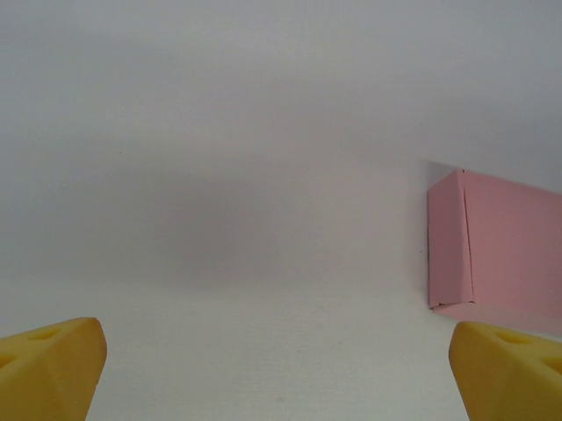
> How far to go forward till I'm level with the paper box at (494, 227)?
5.8 in
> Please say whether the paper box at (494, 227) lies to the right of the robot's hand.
yes
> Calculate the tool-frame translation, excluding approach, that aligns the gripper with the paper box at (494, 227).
right by 5.9 in; down by 1.8 in
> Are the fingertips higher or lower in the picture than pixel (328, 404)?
higher
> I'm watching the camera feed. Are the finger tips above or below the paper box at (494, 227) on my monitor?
below
